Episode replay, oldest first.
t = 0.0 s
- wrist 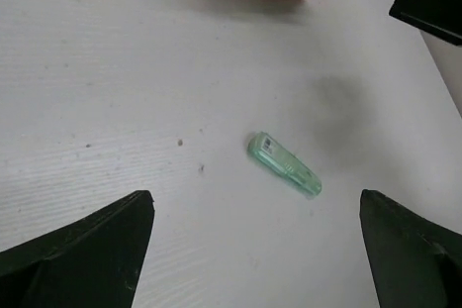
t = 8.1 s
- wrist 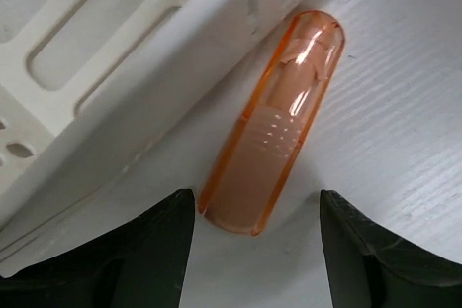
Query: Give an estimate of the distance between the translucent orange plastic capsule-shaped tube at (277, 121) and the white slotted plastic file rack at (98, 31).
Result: approximately 0.072 meters
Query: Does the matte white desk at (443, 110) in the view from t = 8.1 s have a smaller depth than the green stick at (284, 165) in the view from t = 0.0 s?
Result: yep
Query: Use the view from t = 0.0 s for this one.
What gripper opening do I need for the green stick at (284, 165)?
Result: approximately 0.025 meters
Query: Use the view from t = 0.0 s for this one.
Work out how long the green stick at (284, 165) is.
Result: approximately 0.086 meters
